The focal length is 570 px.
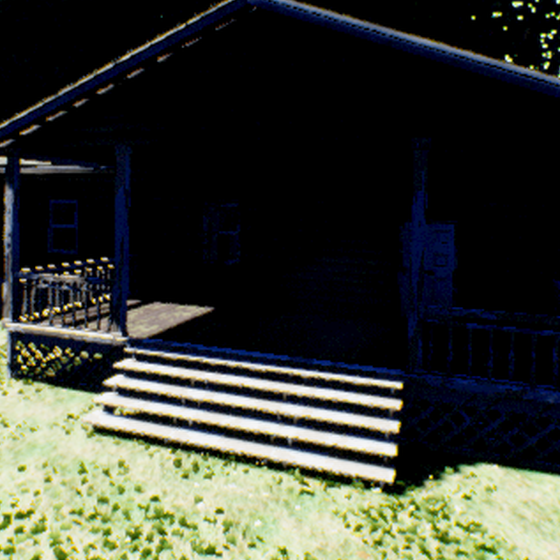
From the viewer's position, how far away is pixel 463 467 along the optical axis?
8340mm

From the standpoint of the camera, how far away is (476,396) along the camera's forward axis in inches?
339

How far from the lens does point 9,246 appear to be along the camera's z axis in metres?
10.4

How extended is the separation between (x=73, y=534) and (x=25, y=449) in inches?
90.3

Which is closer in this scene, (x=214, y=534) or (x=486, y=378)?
(x=214, y=534)

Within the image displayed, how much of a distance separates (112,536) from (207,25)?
7035 millimetres

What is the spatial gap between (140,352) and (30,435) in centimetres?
211

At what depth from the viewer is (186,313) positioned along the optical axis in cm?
1287

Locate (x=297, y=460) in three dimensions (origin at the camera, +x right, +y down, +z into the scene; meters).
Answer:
(0.16, 2.29, 7.72)

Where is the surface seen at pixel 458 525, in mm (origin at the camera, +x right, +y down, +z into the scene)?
(1866, 2621, 6806)

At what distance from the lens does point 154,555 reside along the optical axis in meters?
5.65

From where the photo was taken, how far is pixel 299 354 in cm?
983

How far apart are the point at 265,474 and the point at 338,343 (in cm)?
360

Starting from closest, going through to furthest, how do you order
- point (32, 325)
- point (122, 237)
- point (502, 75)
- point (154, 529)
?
point (154, 529)
point (502, 75)
point (122, 237)
point (32, 325)

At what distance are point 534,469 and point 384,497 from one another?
2490mm

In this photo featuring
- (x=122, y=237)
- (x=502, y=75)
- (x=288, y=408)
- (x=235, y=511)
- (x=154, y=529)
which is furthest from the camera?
(x=122, y=237)

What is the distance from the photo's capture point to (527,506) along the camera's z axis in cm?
742

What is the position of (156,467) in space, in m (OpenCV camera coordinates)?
(-1.68, 2.42, 7.58)

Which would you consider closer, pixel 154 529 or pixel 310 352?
pixel 154 529

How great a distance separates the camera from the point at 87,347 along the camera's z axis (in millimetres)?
10303

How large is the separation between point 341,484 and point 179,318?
229 inches

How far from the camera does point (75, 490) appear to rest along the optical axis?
6829 mm

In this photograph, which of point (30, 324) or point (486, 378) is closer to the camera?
point (486, 378)
